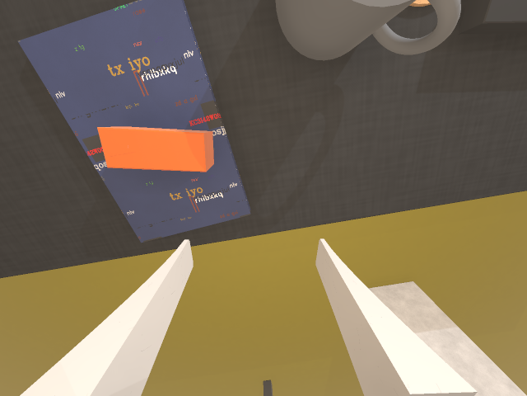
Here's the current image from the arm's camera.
Along the direction of approach, how far does the block at pixel 157,148 lie ahead of the tips?
A: 4.8 centimeters
B: 2.9 centimeters
C: 12.9 centimeters
D: 7.9 centimeters
Answer: D
Figure out the three-component gripper-frame offset to the book.
A: right: 10.2 centimeters, up: 9.2 centimeters, forward: 11.6 centimeters
B: left: 10.2 centimeters, down: 9.2 centimeters, forward: 11.6 centimeters
C: left: 10.2 centimeters, up: 9.2 centimeters, forward: 11.6 centimeters
D: right: 10.2 centimeters, down: 9.2 centimeters, forward: 11.6 centimeters
Answer: C
Identify whether the block at pixel 157,148 is left or right of the gripper in the image.
A: right
B: left
Answer: B
